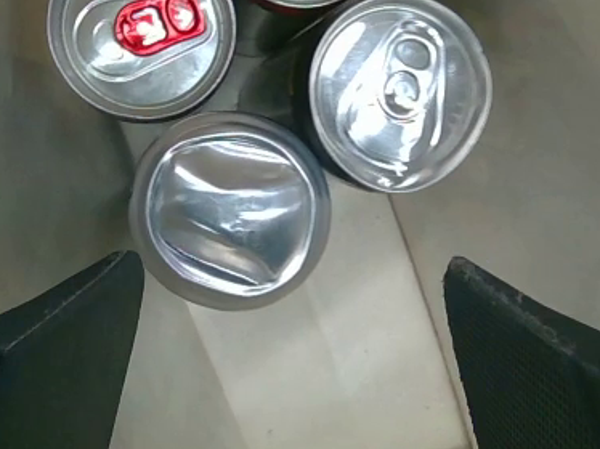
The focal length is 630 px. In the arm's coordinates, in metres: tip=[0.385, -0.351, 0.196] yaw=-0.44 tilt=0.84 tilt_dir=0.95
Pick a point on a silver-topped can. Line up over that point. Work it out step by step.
Silver-topped can: pixel (140, 18)
Where the gripper would land: (273, 253)
Offset right in the image ≈ -0.035 m
Offset up in the image ≈ 0.064 m
Image right, in the arm's axes = (cos(yaw), sin(yaw)) = (cos(-0.44), sin(-0.44)) = (0.905, -0.426)
Image up, in the arm's axes = (-sin(yaw), cos(yaw)) = (0.426, 0.905)
Move = offset right * image right + offset up * image up = -0.035 * (0.905, -0.426) + 0.064 * (0.426, 0.905) = (-0.004, 0.073) m
Target = tip + move = (0.385, -0.351) + (-0.004, 0.073) = (0.381, -0.278) m
Distance to move = sqrt((-0.004)^2 + 0.073^2) = 0.073 m
Lined up before the move (within 0.02 m)? 0.073 >= 0.02, so no
